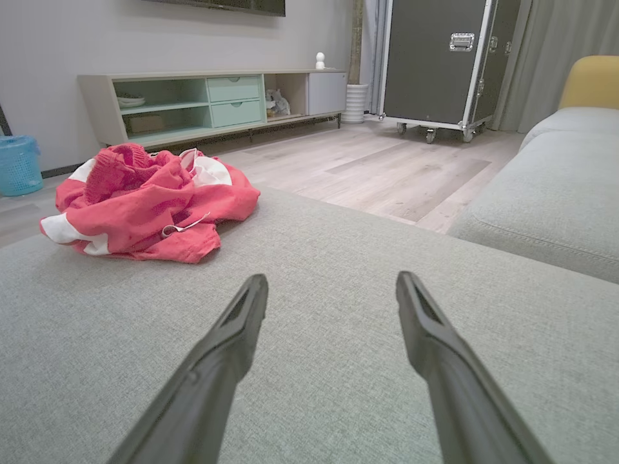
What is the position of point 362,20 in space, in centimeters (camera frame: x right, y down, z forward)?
(51.4, -202.4, 314.9)

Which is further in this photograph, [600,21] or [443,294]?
[600,21]

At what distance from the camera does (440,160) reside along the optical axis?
210.4cm

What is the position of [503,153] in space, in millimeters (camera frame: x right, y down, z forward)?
(1427, -583, 2293)

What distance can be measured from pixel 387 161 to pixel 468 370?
2130mm

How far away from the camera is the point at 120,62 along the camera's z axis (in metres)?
1.94

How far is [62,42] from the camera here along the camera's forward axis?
1722mm

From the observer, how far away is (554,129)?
1282 mm

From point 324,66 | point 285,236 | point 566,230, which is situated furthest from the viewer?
point 324,66

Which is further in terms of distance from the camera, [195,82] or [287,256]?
[195,82]

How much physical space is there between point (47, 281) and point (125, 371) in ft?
0.56

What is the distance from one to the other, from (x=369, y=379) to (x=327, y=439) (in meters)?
0.04

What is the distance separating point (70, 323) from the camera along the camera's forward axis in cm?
26.1

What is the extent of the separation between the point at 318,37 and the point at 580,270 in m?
3.20

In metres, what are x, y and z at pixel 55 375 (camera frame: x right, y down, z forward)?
(-0.178, 0.101, 0.219)

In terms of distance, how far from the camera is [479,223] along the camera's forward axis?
524 mm

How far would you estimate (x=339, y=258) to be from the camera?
0.32 metres

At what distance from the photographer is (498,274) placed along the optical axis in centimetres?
29.7

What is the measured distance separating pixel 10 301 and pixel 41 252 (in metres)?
0.09

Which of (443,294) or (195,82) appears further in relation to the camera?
(195,82)

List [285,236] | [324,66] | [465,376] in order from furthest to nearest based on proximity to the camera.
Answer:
[324,66]
[285,236]
[465,376]

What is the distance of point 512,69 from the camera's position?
2.89 m

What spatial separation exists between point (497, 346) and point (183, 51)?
252.3 centimetres
